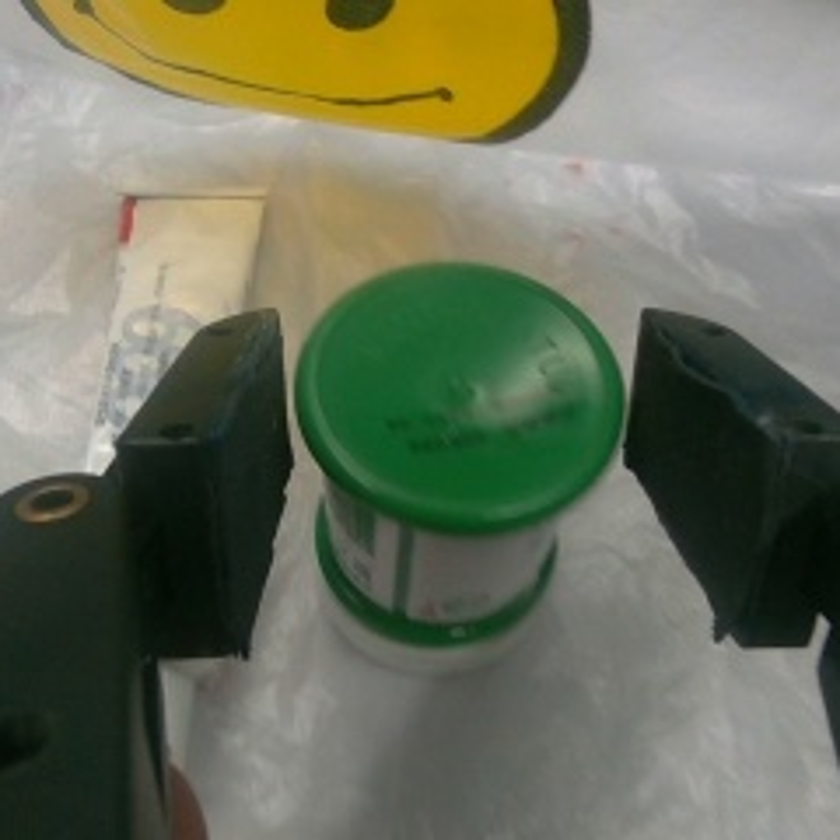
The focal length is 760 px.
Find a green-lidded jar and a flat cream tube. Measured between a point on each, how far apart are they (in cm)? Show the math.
Green-lidded jar: pixel (460, 460), depth ≈ 8.6 cm
Flat cream tube: pixel (176, 292), depth ≈ 14.5 cm
Offset in the image plane ≈ 5.9 cm
Depth offset = 14.5 - 8.6 = 5.9 cm
Total distance = √(offset in the image plane² + depth offset²) = √(5.9² + 5.9²) = 8.3 cm
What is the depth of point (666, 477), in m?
0.10
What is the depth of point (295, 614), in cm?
12.0
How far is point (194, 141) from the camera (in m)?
0.18
